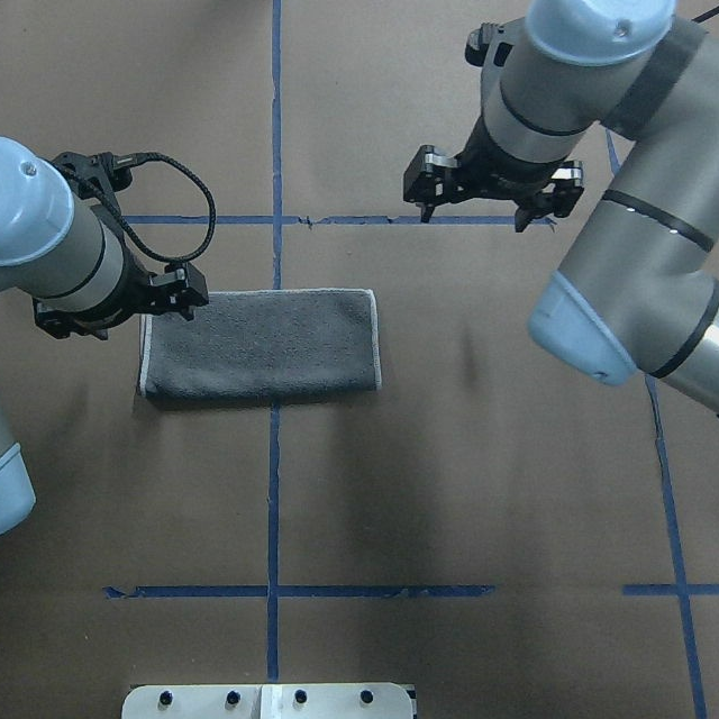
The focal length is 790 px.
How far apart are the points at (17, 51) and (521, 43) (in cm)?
69.1
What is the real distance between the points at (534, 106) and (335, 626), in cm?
50.0
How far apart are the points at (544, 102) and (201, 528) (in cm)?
50.5
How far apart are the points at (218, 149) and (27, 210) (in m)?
0.495
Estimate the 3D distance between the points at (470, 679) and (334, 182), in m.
0.539
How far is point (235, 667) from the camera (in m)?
0.733
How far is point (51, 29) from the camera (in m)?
0.988
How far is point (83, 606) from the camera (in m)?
0.752
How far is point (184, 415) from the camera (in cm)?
82.0
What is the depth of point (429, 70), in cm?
97.3
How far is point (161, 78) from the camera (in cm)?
96.9
